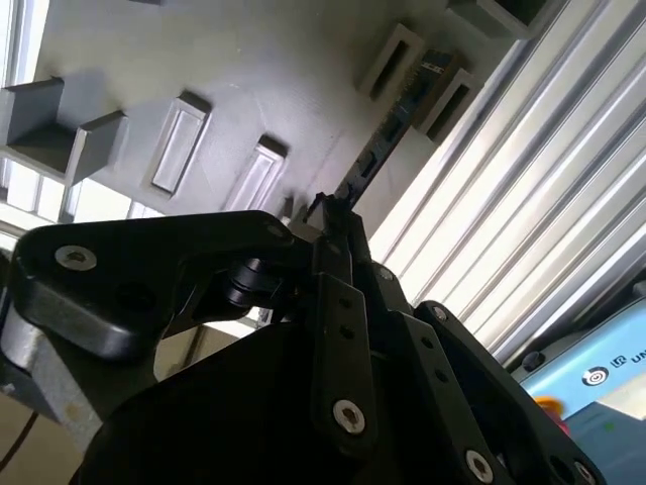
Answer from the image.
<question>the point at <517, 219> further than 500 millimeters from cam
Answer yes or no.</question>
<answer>No.</answer>
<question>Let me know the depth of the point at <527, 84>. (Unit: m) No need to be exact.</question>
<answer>0.22 meters, roughly.</answer>
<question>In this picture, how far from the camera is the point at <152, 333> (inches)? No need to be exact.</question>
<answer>Close to 3 inches.</answer>
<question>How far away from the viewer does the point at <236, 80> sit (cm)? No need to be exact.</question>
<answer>Its depth is about 21 centimeters.</answer>
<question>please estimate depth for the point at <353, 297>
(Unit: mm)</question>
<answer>About 96 millimeters from the camera.</answer>
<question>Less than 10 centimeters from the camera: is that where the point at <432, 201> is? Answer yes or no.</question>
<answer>No.</answer>
